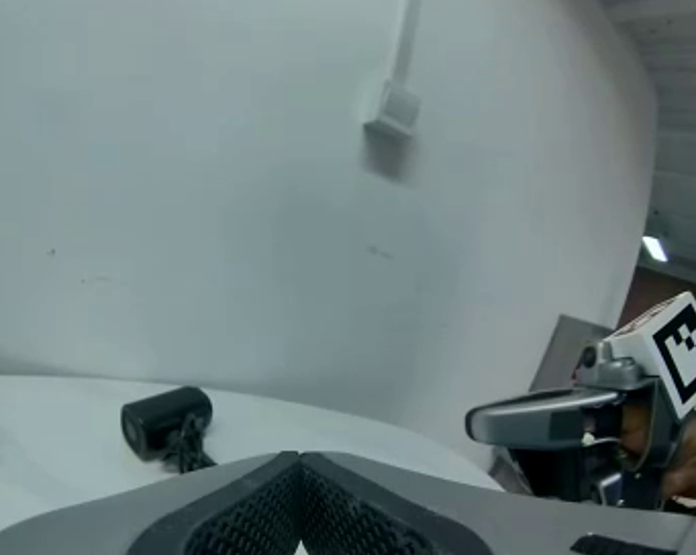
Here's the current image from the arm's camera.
Query: The spot at 562,333 vs the spot at 452,509: how much deeper into the scene is the first?
Result: 104.4cm
Query: Please estimate how far the spot at 15,225 lies from the spot at 562,333.
Result: 159.1cm
Query: The spot at 343,303 or the spot at 203,82, farther from camera?
Result: The spot at 343,303
Query: At what distance from the camera does the spot at 170,105 appear?
Result: 39.3cm
Query: what's the real distance the spot at 203,82 to the spot at 452,509
Result: 55.9cm
